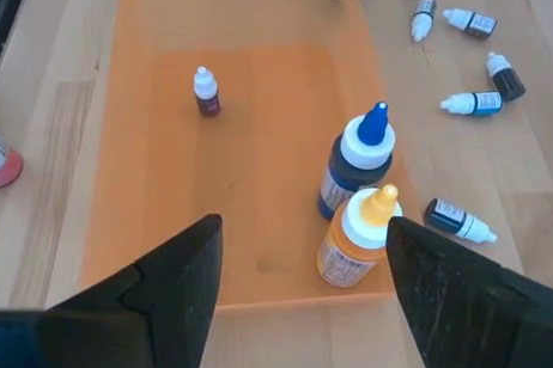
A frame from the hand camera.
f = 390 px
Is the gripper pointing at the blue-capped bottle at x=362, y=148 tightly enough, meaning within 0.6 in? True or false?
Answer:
false
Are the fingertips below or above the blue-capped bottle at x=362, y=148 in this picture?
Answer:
below
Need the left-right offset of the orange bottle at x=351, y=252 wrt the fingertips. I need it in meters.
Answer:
right 0.029 m
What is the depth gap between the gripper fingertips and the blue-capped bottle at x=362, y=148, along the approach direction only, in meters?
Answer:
0.100 m
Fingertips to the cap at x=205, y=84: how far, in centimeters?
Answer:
21.3 cm
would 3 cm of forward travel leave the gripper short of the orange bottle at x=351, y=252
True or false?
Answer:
true
